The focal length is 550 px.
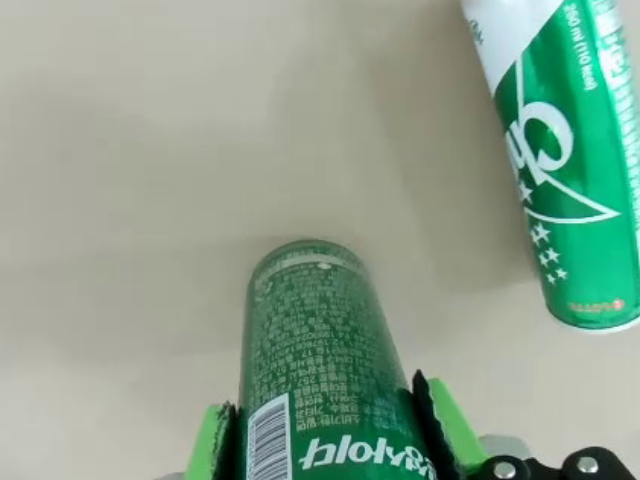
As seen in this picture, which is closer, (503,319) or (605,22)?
(605,22)

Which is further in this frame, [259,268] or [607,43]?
[259,268]

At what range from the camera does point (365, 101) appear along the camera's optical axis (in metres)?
0.19

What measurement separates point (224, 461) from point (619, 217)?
14.0 cm

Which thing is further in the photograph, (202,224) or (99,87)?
(202,224)

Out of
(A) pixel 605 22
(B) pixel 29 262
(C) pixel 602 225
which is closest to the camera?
(A) pixel 605 22

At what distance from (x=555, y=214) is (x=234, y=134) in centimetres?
11.4

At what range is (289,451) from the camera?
107 mm

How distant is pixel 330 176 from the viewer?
0.20 meters

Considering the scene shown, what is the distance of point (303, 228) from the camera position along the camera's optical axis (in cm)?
20.9

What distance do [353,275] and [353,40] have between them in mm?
81

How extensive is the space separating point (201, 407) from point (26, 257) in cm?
10.4

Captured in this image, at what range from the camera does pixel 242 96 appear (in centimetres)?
18.8

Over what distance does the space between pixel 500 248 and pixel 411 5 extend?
0.337 feet

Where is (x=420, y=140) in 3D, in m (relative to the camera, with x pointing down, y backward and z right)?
(-0.037, -0.199, 0.037)

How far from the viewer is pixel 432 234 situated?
0.705 ft

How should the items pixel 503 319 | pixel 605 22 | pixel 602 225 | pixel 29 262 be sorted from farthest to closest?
pixel 503 319
pixel 29 262
pixel 602 225
pixel 605 22

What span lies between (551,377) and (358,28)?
18.5 cm

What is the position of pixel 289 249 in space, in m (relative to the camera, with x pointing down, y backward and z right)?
(0.004, -0.202, -0.011)

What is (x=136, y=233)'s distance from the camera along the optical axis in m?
0.20

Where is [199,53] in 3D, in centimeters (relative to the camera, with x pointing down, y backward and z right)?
(-6.5, -18.1, -4.0)

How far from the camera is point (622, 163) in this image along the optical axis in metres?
0.15

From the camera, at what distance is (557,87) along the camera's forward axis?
5.77 inches
